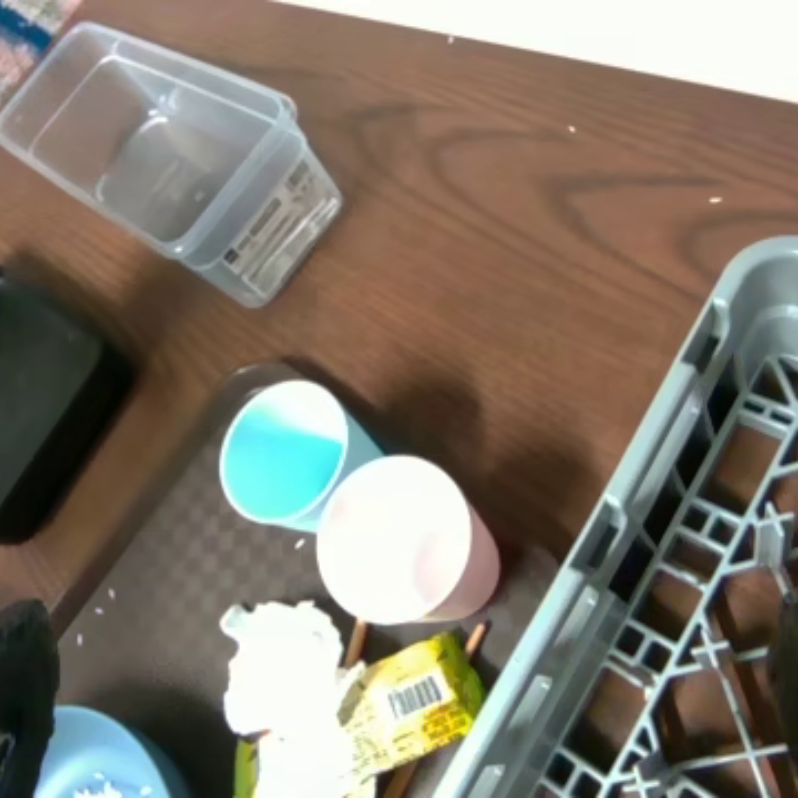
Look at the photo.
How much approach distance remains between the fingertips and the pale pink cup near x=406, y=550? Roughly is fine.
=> Around 22 cm to go.
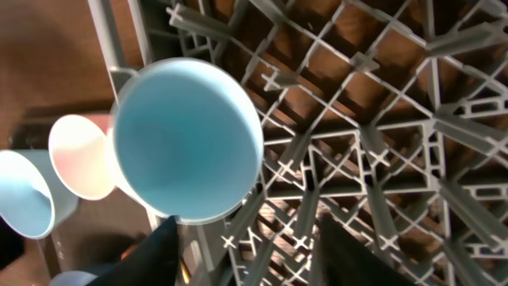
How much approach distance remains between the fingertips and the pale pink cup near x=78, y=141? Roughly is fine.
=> Around 15 cm to go.
